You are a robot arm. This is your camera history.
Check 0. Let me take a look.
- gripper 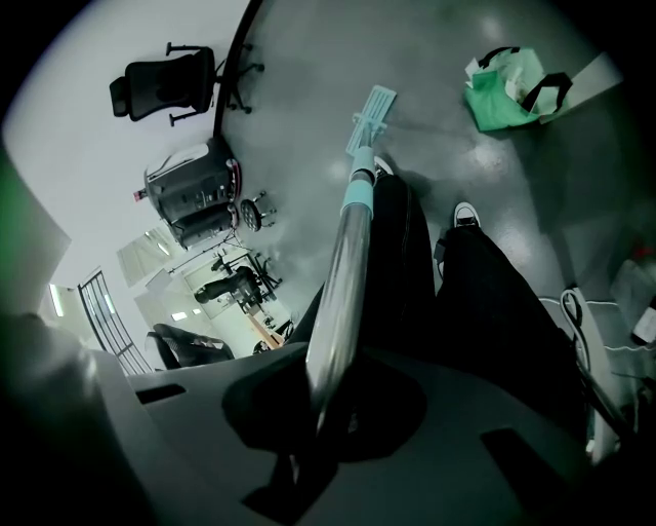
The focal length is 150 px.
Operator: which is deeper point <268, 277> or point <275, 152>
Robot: Point <268, 277>
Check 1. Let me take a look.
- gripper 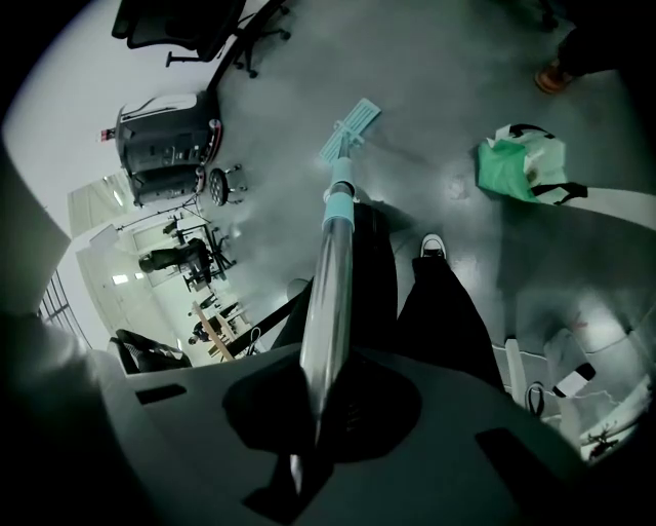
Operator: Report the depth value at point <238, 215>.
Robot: 1.46 m
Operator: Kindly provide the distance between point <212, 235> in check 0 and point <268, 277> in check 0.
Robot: 1.24 m
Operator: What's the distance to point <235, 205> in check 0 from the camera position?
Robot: 2.17 m
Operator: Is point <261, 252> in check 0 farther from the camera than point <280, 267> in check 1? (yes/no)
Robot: Yes
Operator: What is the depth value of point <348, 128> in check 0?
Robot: 0.64 m
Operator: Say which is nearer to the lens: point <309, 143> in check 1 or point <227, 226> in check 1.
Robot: Point <309, 143> in check 1
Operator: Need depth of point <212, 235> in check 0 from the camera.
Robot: 2.28 m
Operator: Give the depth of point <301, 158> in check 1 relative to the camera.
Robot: 0.81 m
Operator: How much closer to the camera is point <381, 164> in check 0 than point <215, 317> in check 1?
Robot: 2.76 m
